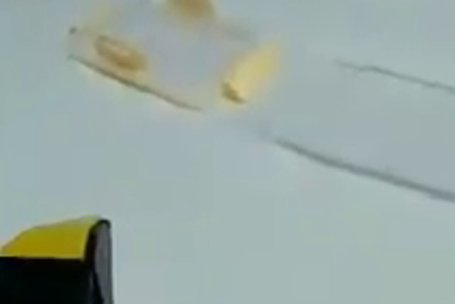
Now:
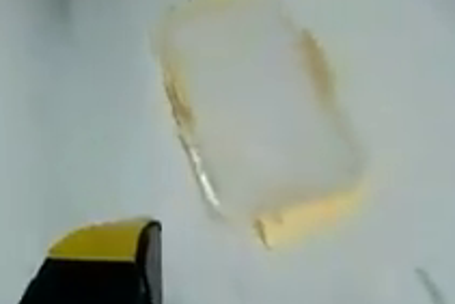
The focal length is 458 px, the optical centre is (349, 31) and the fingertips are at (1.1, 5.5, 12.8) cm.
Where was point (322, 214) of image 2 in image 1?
[262, 65]
